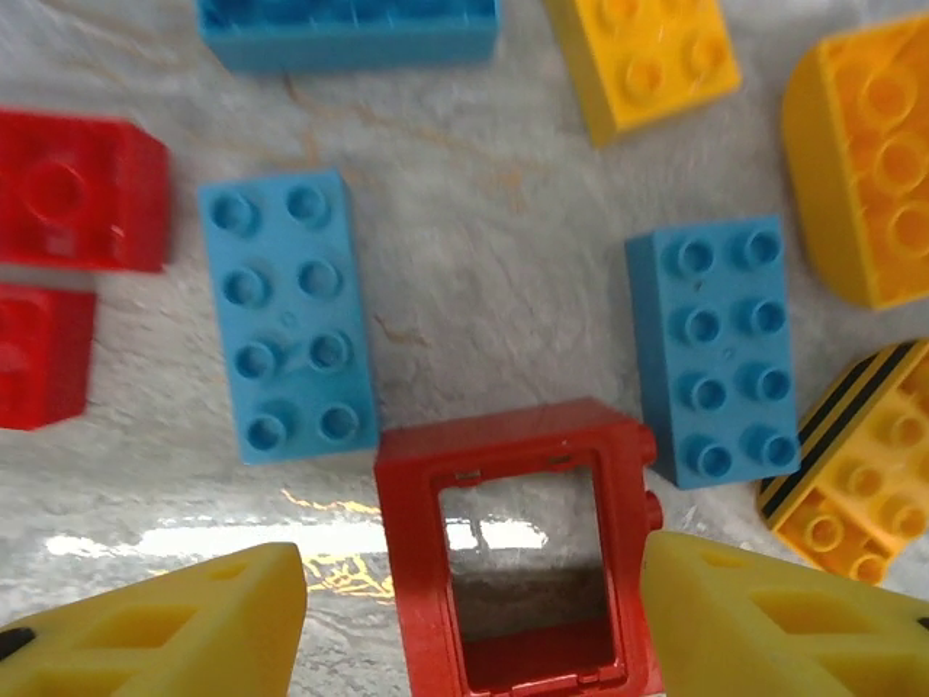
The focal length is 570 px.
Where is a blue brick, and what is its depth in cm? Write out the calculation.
Location: (707, 282)
Edges: (702, 226), (730, 483)
Span in the image = √((730 - 702)² + (483 - 226)²) = 259 px
Physical span ≈ 6.2 cm
Distance from the camera = focal length × physical span / span in the image = 570 × 6.2 / 259 = 13.6 cm
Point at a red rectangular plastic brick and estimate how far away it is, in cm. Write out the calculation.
Location: (47, 325)
Edges: (47, 289), (47, 423)
Span in the image = 423 - 289 = 134 px
Physical span ≈ 3.1 cm
Distance from the camera = focal length × physical span / span in the image = 570 × 3.1 / 134 = 13.2 cm
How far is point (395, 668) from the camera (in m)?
0.155
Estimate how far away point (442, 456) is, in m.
0.119
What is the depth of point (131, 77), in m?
0.138
